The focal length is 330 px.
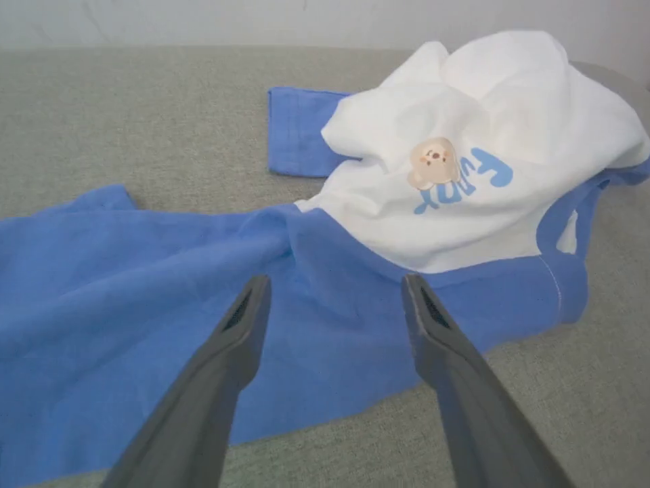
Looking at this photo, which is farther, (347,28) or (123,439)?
(347,28)

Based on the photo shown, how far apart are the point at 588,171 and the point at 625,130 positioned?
0.144ft

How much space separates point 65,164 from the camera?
206mm

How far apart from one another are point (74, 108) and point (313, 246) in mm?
208

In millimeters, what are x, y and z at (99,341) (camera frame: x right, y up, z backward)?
(-99, -43, -148)

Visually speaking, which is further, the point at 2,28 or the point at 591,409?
the point at 2,28

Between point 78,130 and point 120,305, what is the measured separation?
145 millimetres

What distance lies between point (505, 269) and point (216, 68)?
28.3cm

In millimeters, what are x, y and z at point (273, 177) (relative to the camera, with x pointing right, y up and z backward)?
(-34, 44, -222)

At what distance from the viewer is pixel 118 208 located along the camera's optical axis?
180 millimetres

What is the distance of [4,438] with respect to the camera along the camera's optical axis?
0.127 meters

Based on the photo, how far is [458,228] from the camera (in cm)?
16.1

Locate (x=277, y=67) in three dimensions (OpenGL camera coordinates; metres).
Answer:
(-0.044, 0.163, -0.314)

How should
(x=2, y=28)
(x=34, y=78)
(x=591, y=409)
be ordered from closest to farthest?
(x=591, y=409), (x=34, y=78), (x=2, y=28)

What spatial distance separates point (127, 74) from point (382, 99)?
0.216m

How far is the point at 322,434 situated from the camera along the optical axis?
0.472ft

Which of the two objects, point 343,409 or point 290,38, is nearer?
point 343,409

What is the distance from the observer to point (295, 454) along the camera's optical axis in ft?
0.455

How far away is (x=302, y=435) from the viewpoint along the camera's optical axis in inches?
5.62

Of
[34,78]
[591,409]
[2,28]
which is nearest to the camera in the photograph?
[591,409]

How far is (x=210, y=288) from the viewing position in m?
0.162

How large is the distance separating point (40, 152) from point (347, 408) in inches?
9.21

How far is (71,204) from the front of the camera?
0.184 meters
